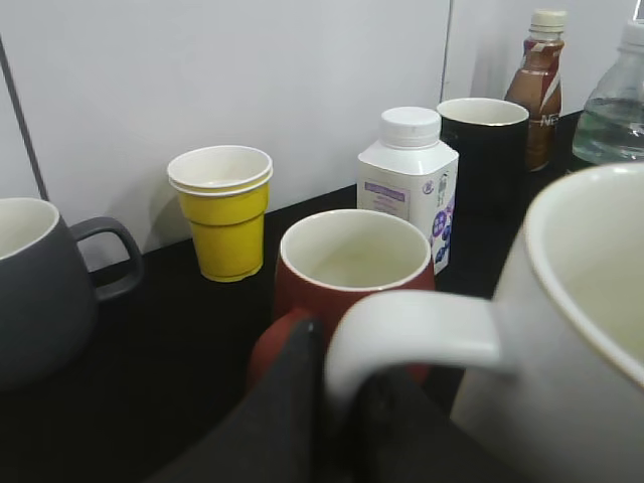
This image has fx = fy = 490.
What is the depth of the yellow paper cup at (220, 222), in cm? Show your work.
Physical size ≈ 10.0 cm
Opposite edges: (220, 146), (220, 281)
Apparent size = 281 - 146 = 135 px
Distance = focal length × physical size / apparent size = 490 × 10.0 / 135 = 36.3 cm
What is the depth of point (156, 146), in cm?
37.4
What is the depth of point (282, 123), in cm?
43.1
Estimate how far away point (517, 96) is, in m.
0.509
